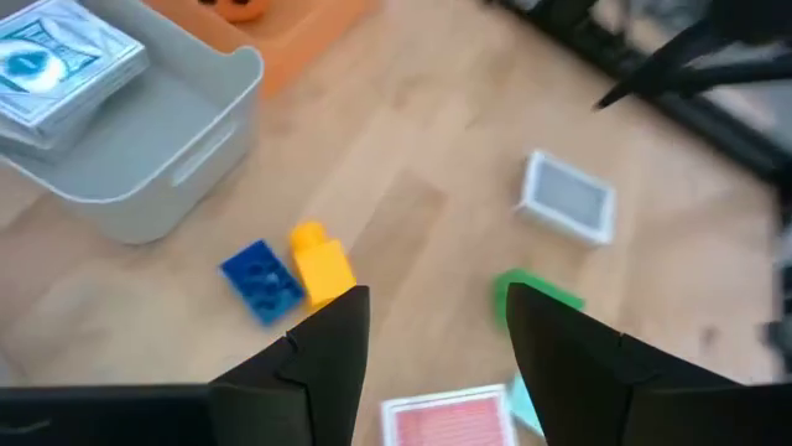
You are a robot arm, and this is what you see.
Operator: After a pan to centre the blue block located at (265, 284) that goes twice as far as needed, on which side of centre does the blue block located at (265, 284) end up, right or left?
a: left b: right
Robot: b
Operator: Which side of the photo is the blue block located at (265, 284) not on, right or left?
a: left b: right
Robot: b
